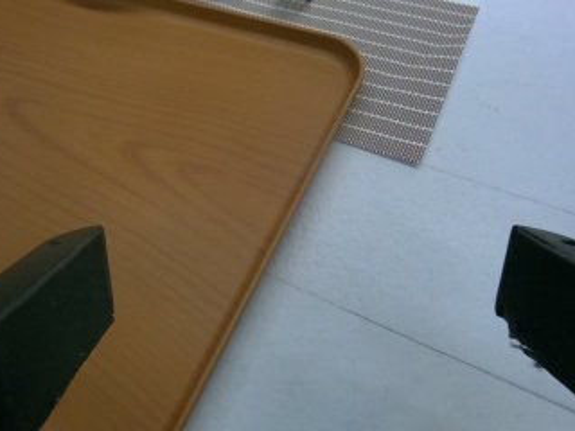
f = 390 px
What's the camera depth reading for the spot at pixel (532,162) (centimetres)? Round it.
Estimated at 22 cm.
In this photo, does the spot at pixel (169,56) lie less than 10 cm from the point the shot was taken from? Yes or no?
no
Find the real distance, not the image one, between the spot at pixel (169,56) and the spot at pixel (532,162). [centimetres] Round it.
Best guess: 23 cm.
Any idea how far the spot at pixel (345,387) is from the spot at pixel (408,60) (centimetres)? Round it.
My estimate is 20 cm.
Does the spot at pixel (408,60) fall at a range of less than 50 cm from the camera? Yes or no?
yes
Is the camera more than 40 cm away from the spot at pixel (354,299)? Yes or no?
no
Tell me the distance from the viewpoint to the spot at pixel (342,237). [centimetres] Round it.
20 cm from the camera.
